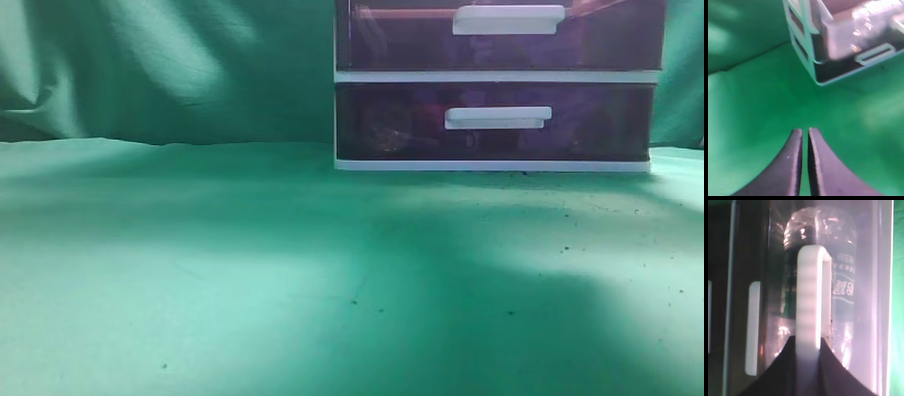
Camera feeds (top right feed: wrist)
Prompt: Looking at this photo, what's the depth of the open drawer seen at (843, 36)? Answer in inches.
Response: roughly 18.0 inches

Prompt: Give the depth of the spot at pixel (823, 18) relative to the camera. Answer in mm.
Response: roughly 410 millimetres

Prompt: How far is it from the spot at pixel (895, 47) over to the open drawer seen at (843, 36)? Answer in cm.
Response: roughly 21.8 centimetres

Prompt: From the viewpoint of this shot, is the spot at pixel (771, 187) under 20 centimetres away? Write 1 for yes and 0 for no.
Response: 1

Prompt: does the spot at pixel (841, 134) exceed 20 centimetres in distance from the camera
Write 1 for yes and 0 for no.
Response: 1

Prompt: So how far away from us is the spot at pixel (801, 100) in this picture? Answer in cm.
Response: roughly 56.7 centimetres

